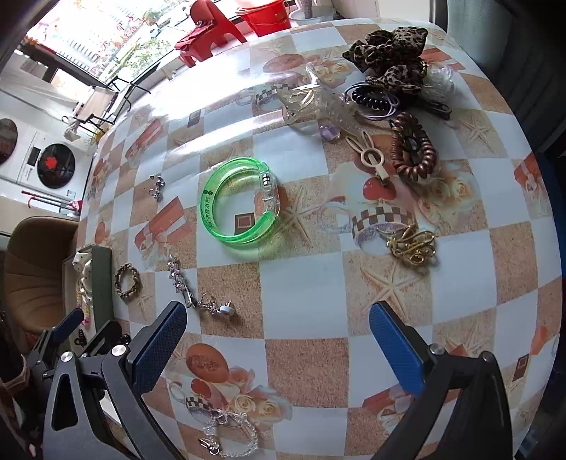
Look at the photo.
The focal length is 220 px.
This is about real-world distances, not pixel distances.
As the crow flies, the spot at (104,331) to the spot at (240,265) is 13.8 centimetres.
Weighing the spot at (429,319) against the spot at (314,133) for camera distance, the nearer is the spot at (429,319).
The image puts the spot at (271,409) at a depth of 15.1 centimetres.
The actual distance between the spot at (335,363) and the spot at (246,194) is close to 16.1 centimetres.
As far as I can tell, the spot at (335,363) is 14.3 centimetres from the camera.
